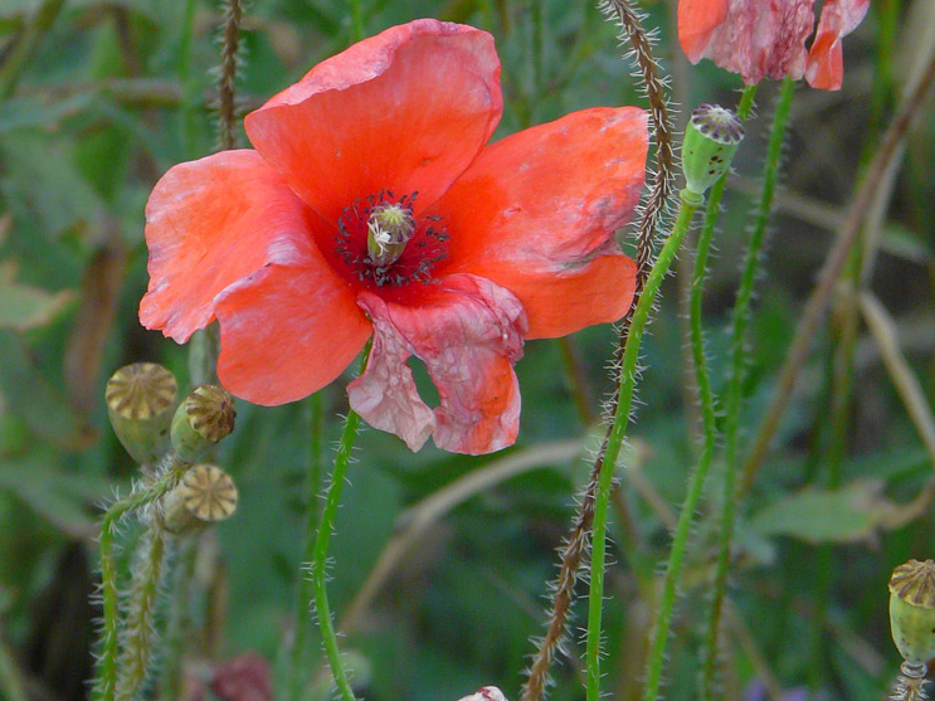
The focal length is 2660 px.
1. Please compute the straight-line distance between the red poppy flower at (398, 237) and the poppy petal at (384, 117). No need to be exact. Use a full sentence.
The distance from the red poppy flower at (398, 237) to the poppy petal at (384, 117) is 2 cm.
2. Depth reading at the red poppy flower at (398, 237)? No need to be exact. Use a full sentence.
The z-distance from the camera to the red poppy flower at (398, 237) is 36 cm.
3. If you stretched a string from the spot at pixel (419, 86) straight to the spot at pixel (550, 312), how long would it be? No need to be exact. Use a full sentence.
The direct distance between the spot at pixel (419, 86) and the spot at pixel (550, 312) works out to 4 cm.
